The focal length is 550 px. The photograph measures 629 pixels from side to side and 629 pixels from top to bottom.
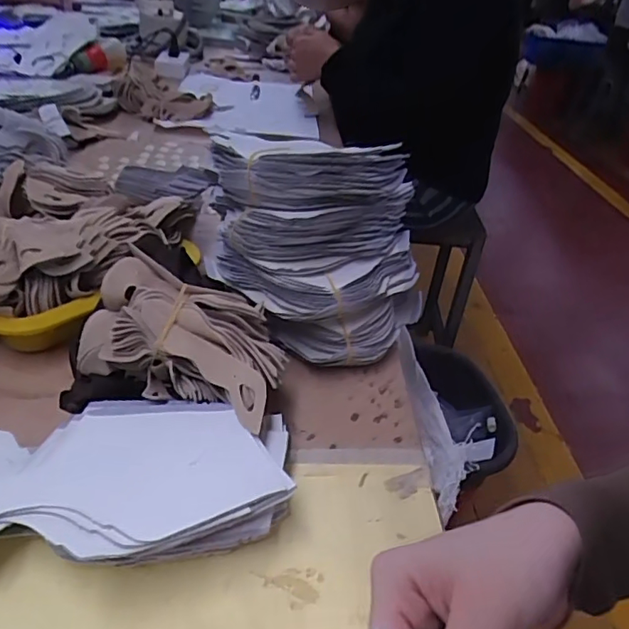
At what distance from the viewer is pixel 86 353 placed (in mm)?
384

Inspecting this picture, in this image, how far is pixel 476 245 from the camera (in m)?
1.325

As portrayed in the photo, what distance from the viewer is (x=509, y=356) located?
5.631ft

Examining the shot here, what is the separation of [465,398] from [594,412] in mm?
723

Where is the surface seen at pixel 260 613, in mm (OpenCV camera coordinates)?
(-29, 163, 299)

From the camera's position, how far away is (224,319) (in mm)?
380

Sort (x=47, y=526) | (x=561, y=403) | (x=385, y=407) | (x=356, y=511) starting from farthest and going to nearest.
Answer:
(x=561, y=403), (x=385, y=407), (x=356, y=511), (x=47, y=526)

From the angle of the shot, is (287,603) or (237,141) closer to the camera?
(287,603)

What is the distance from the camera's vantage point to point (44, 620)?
286mm

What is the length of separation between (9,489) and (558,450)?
4.524ft

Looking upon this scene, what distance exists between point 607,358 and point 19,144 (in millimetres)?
1819

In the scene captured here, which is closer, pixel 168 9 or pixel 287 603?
pixel 287 603

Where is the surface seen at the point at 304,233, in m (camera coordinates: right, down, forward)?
(-0.007, -0.062, 0.415)

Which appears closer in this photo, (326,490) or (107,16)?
(326,490)

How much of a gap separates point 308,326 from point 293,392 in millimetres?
53

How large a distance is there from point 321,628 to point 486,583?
0.112 m

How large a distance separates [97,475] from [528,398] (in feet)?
4.745

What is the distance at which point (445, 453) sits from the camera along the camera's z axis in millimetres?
681

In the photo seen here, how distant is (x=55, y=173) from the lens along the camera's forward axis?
20.19 inches

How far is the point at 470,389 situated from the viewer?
1058 mm

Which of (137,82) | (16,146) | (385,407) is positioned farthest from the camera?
(137,82)

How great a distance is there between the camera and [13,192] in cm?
48.8

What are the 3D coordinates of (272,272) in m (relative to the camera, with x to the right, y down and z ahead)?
(-0.032, -0.032, 0.418)
